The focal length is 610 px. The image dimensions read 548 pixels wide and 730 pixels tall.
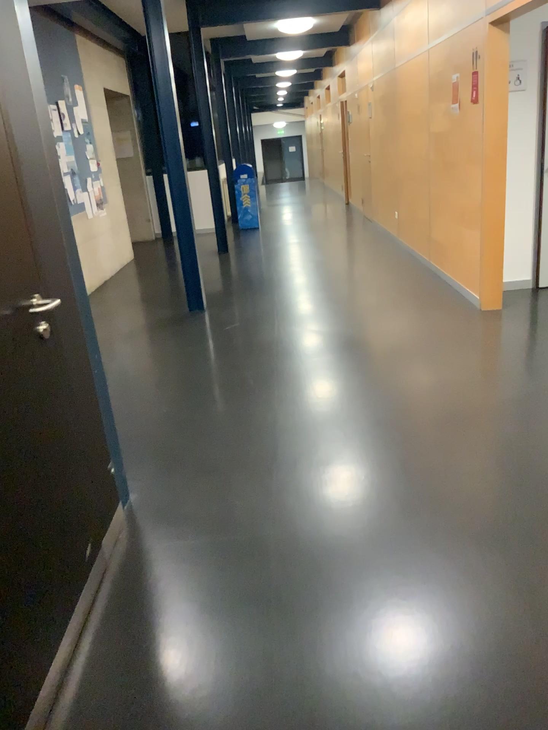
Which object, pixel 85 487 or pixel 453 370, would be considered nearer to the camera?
pixel 85 487

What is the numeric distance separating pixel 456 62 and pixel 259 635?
4406mm

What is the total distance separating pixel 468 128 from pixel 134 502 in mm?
3725

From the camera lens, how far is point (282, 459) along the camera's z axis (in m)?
2.87

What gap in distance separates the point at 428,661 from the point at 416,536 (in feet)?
1.85

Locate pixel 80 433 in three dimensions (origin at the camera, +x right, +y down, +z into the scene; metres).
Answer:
(-0.66, 0.26, 2.09)

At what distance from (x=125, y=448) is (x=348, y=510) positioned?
126 cm

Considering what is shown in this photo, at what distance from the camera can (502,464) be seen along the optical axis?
8.55ft

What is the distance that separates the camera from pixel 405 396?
11.1 feet

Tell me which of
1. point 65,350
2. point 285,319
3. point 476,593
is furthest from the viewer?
point 285,319

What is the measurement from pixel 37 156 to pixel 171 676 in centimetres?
157

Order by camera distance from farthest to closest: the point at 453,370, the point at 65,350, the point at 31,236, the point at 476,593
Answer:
the point at 453,370 → the point at 65,350 → the point at 476,593 → the point at 31,236

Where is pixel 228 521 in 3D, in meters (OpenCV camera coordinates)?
(-0.18, 0.66, 2.42)

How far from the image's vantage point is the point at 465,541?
215cm

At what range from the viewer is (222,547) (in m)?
2.26

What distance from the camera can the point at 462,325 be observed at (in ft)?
14.6

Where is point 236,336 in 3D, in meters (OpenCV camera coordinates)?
(-0.27, -0.16, 4.67)

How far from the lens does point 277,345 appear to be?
440 centimetres

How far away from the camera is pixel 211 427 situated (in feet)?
10.7

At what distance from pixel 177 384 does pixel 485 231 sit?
2549 millimetres

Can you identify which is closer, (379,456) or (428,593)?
(428,593)

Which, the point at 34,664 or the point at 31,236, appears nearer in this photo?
the point at 34,664

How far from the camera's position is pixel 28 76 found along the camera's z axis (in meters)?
1.75
